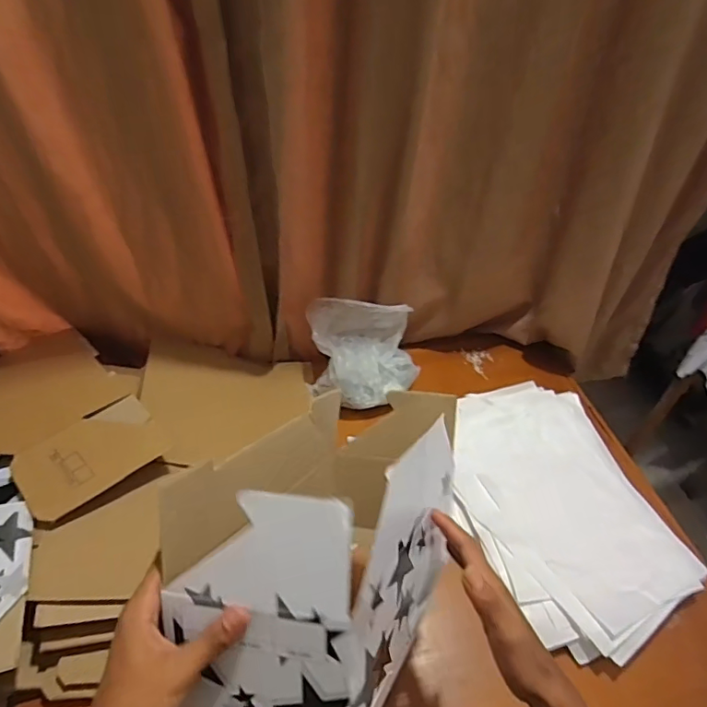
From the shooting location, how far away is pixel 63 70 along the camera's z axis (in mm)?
592

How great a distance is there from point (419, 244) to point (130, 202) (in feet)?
1.539

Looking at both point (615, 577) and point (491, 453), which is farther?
point (491, 453)

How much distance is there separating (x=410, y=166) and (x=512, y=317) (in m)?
0.454

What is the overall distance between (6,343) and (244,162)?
0.597m

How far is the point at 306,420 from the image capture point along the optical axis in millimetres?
552

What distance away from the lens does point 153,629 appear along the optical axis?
1.201ft

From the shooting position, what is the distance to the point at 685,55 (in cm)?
70.5

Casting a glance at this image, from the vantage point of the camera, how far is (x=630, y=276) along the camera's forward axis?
100.5 centimetres

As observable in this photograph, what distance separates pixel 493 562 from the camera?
768 millimetres

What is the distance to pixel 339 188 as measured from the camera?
0.802m

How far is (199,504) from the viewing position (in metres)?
0.403

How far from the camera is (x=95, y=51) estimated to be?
0.585 metres

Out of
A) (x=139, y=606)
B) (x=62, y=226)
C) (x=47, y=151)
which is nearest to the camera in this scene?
(x=139, y=606)

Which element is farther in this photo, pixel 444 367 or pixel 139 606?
pixel 444 367

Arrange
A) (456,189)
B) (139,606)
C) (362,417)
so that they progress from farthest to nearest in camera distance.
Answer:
1. (362,417)
2. (456,189)
3. (139,606)

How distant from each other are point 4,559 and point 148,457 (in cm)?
20.8

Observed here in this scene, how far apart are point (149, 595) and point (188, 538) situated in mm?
45

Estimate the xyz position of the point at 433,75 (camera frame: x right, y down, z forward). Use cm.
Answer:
(10.8, -37.4, 69.4)

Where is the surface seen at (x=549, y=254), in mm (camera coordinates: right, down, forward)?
(362, -182, 948)

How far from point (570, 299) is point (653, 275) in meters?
0.214

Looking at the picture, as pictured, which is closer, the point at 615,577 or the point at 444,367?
the point at 615,577

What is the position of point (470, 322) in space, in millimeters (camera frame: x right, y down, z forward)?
(241, -64, 1057)
